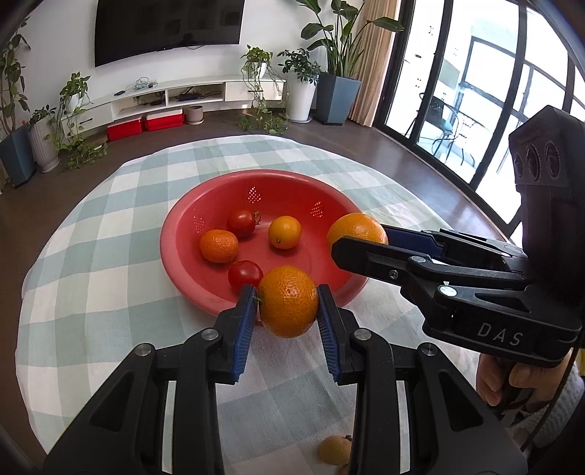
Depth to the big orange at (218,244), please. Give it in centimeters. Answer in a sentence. The depth of the big orange at (218,244) is 21.0 cm.
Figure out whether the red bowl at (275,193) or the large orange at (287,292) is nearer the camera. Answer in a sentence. Of the large orange at (287,292) and the red bowl at (275,193), nearest the camera position is the large orange.
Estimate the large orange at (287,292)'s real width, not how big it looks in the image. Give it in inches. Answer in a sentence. The large orange at (287,292) is roughly 1.1 in across.
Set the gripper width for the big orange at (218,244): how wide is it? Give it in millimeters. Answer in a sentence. Measured across, the big orange at (218,244) comes to 39 mm.
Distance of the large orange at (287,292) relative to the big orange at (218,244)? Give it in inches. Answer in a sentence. The distance of the big orange at (218,244) from the large orange at (287,292) is about 4.9 in.
